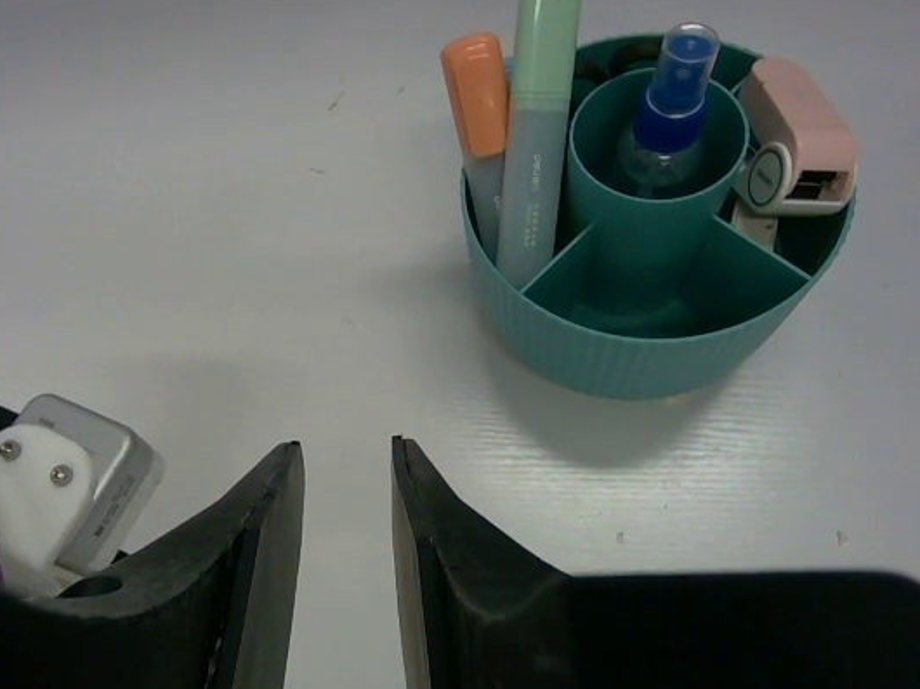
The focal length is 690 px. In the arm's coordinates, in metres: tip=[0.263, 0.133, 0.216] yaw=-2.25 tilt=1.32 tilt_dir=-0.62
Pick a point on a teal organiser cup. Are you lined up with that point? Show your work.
Teal organiser cup: pixel (644, 354)
Where the gripper would land if lowered vertically: (450, 580)
Offset right in the picture ~ 0.087 m
Offset up in the picture ~ 0.068 m
Picture right, in the arm's axes = (cos(yaw), sin(yaw)) = (cos(-2.25), sin(-2.25)) = (-0.628, -0.778)
Picture up, in the arm's axes = (-sin(yaw), cos(yaw)) = (0.778, -0.628)
Move = offset right * picture right + offset up * picture up = 0.087 * (-0.628, -0.778) + 0.068 * (0.778, -0.628) = (-0.002, -0.110) m
Target = tip + move = (0.263, 0.133) + (-0.002, -0.110) = (0.261, 0.023) m
Distance to move = sqrt((-0.002)**2 + (-0.110)**2) = 0.110 m
Lined up (within 0.02 m)? 0.110 >= 0.02, so no
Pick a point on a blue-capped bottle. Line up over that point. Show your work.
Blue-capped bottle: pixel (670, 120)
Where the gripper would land if lowered vertically: (450, 580)
Offset right in the picture ~ 0.099 m
Offset up in the picture ~ 0.130 m
Picture right, in the arm's axes = (cos(yaw), sin(yaw)) = (cos(-2.25), sin(-2.25)) = (-0.628, -0.778)
Picture up, in the arm's axes = (-sin(yaw), cos(yaw)) = (0.778, -0.628)
Move = offset right * picture right + offset up * picture up = 0.099 * (-0.628, -0.778) + 0.130 * (0.778, -0.628) = (0.039, -0.159) m
Target = tip + move = (0.263, 0.133) + (0.039, -0.159) = (0.302, -0.026) m
Distance to move = sqrt(0.039**2 + (-0.159)**2) = 0.164 m
Lined up before the move (within 0.02 m)? 0.164 >= 0.02, so no
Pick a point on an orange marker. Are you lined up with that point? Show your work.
Orange marker: pixel (474, 92)
Where the gripper would land if lowered vertically: (450, 580)
Offset right in the picture ~ 0.035 m
Offset up in the picture ~ 0.164 m
Picture right, in the arm's axes = (cos(yaw), sin(yaw)) = (cos(-2.25), sin(-2.25)) = (-0.628, -0.778)
Picture up, in the arm's axes = (-sin(yaw), cos(yaw)) = (0.778, -0.628)
Move = offset right * picture right + offset up * picture up = 0.035 * (-0.628, -0.778) + 0.164 * (0.778, -0.628) = (0.106, -0.130) m
Target = tip + move = (0.263, 0.133) + (0.106, -0.130) = (0.369, 0.003) m
Distance to move = sqrt(0.106**2 + (-0.130)**2) = 0.168 m
Lined up (within 0.02 m)? 0.168 >= 0.02, so no
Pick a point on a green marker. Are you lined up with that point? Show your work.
Green marker: pixel (540, 103)
Where the gripper would land if lowered vertically: (450, 580)
Offset right in the picture ~ 0.058 m
Offset up in the picture ~ 0.154 m
Picture right, in the arm's axes = (cos(yaw), sin(yaw)) = (cos(-2.25), sin(-2.25)) = (-0.628, -0.778)
Picture up, in the arm's axes = (-sin(yaw), cos(yaw)) = (0.778, -0.628)
Move = offset right * picture right + offset up * picture up = 0.058 * (-0.628, -0.778) + 0.154 * (0.778, -0.628) = (0.083, -0.142) m
Target = tip + move = (0.263, 0.133) + (0.083, -0.142) = (0.346, -0.009) m
Distance to move = sqrt(0.083**2 + (-0.142)**2) = 0.164 m
Lined up (within 0.02 m)? 0.164 >= 0.02, so no
